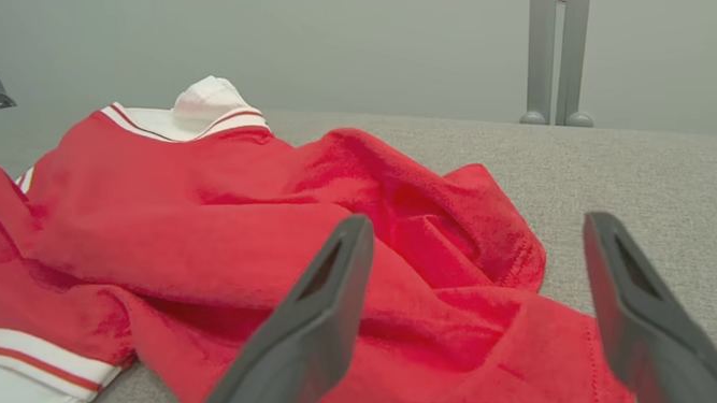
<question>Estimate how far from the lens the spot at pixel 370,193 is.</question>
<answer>Looks like 0.31 metres.</answer>
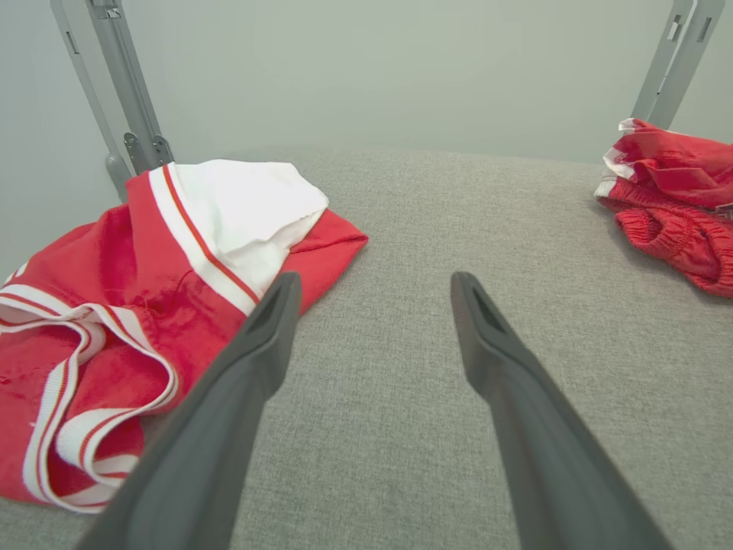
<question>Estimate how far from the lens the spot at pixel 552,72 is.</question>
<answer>Looks like 0.64 metres.</answer>
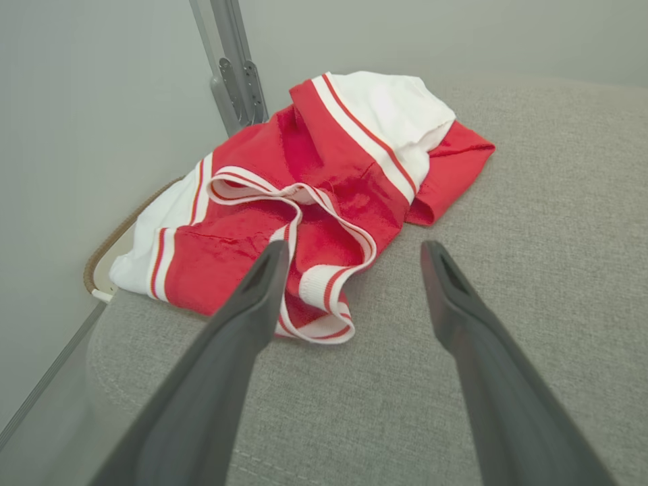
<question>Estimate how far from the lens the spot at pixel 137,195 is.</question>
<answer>Looks like 0.62 metres.</answer>
